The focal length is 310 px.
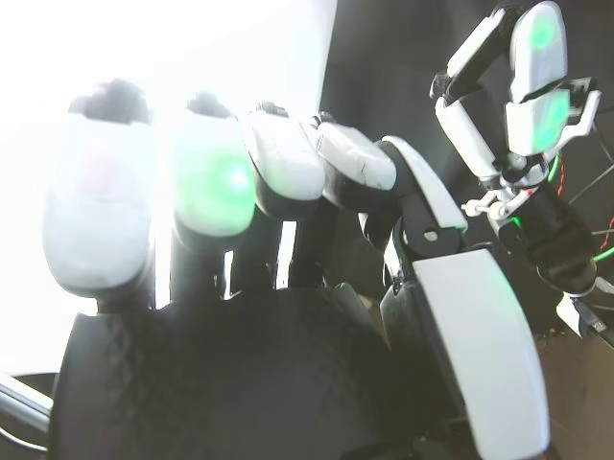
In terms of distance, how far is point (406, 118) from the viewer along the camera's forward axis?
2.610 ft

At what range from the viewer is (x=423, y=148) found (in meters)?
0.836

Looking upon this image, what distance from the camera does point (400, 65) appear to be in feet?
2.402
